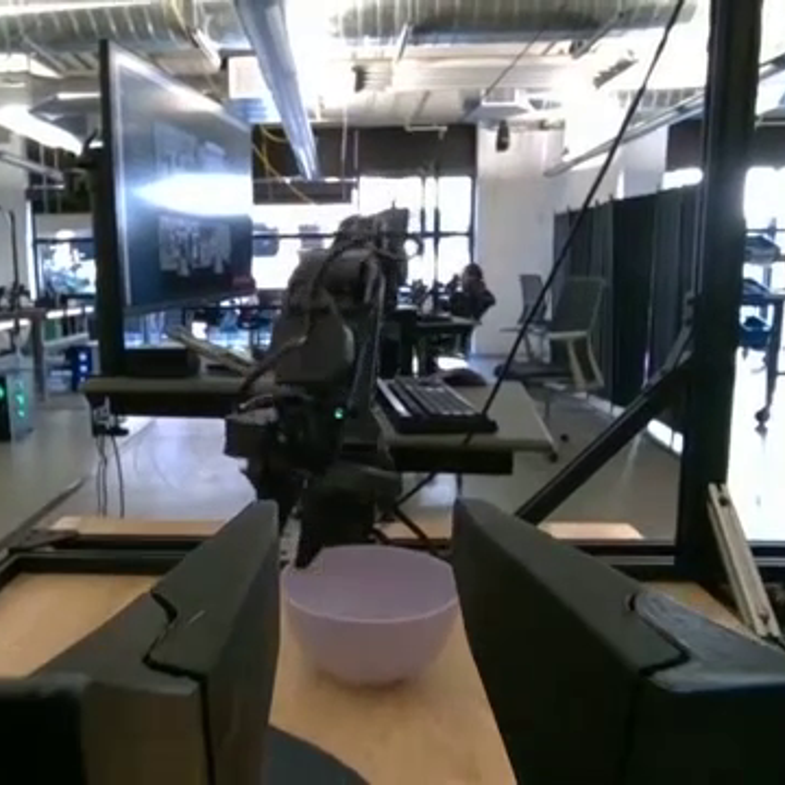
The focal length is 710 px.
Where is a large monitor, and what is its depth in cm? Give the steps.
Location: (175, 188)
Edge pixels: (171, 78), (175, 305)
Size in pixels = sqrt((175 - 171)^2 + (305 - 78)^2) = 227 px
True size: about 41.0 cm
Distance from the camera = focal length * true size / size in pixels = 710 * 41.0 / 227 = 128.2 cm
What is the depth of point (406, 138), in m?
5.180
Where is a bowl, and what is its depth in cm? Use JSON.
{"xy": [369, 598], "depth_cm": 60.4}
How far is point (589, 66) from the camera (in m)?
4.842
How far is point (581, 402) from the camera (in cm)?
448.2
